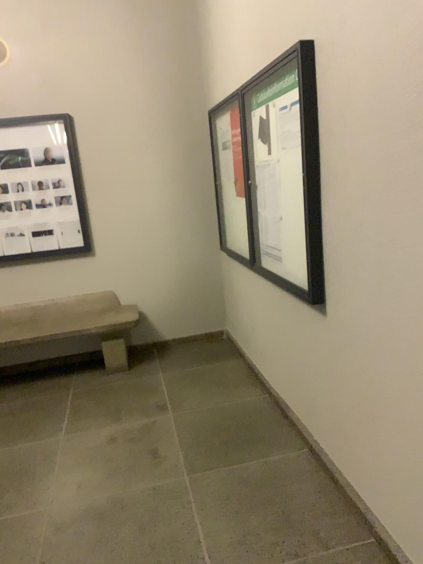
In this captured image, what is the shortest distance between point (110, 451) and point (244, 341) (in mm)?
1439

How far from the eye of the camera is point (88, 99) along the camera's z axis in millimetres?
3846

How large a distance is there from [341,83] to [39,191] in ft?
9.47

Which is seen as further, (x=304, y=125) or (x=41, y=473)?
(x=41, y=473)

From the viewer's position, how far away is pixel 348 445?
210 cm

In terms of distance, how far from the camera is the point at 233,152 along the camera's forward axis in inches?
139

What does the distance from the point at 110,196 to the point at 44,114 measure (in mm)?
823

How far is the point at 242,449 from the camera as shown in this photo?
8.53ft

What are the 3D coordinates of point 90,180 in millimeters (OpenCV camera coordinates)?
(-1016, -804, 3973)

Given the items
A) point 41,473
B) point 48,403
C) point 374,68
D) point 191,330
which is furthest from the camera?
point 191,330

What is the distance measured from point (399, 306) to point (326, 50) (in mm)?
1024

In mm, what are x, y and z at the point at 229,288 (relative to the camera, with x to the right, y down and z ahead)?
(163, 113, 4133)

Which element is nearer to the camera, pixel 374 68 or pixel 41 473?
pixel 374 68

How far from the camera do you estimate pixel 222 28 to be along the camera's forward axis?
3314 mm

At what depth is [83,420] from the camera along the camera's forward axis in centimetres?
311

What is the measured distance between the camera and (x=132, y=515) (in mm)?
2178

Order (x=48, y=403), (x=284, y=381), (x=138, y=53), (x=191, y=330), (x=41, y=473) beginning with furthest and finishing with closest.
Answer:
(x=191, y=330), (x=138, y=53), (x=48, y=403), (x=284, y=381), (x=41, y=473)

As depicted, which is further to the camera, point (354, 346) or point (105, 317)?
point (105, 317)

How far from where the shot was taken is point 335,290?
204 cm

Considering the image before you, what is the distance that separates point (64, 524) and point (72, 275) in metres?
2.30

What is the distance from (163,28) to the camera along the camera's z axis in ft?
12.7

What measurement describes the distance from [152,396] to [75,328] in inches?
33.8

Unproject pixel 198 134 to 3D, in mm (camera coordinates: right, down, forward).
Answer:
(-106, -1229, 4086)
